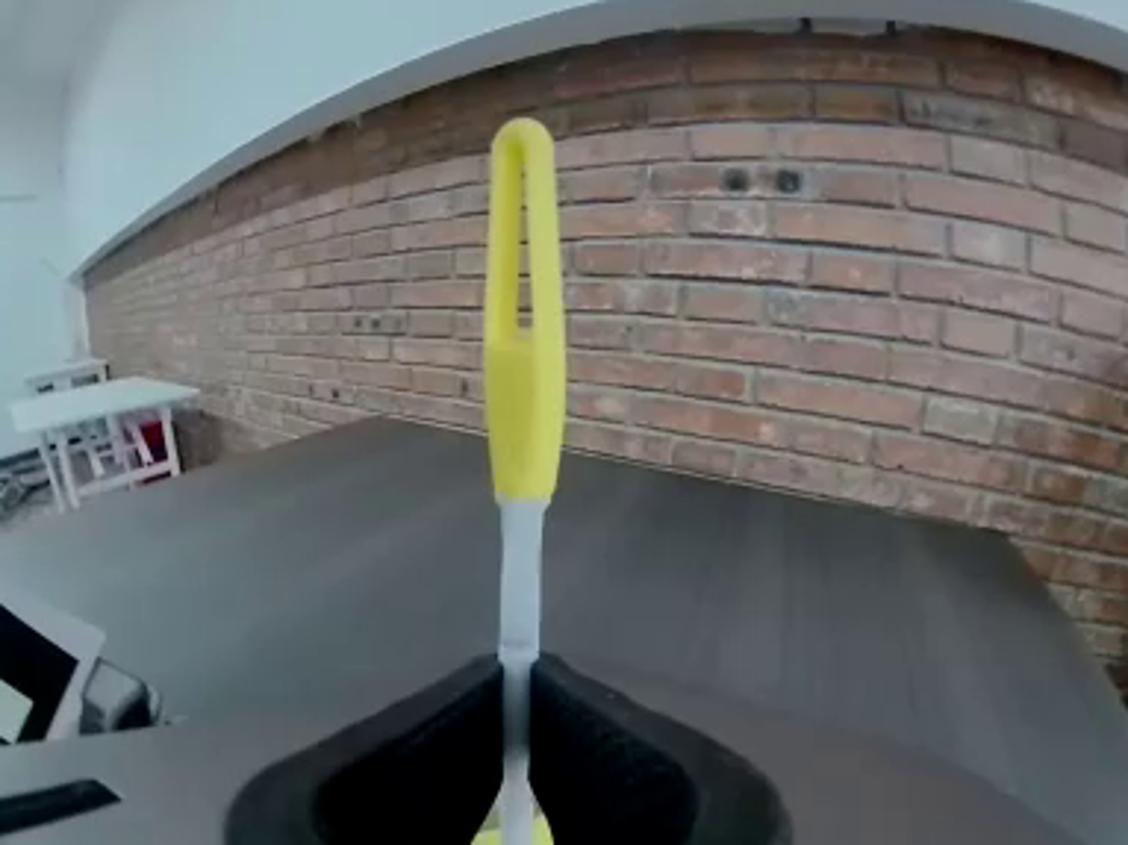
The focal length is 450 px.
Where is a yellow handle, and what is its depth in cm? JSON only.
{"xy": [525, 369], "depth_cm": 10.0}
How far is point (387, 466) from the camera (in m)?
0.690
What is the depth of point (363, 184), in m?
0.874
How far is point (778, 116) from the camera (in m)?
0.488
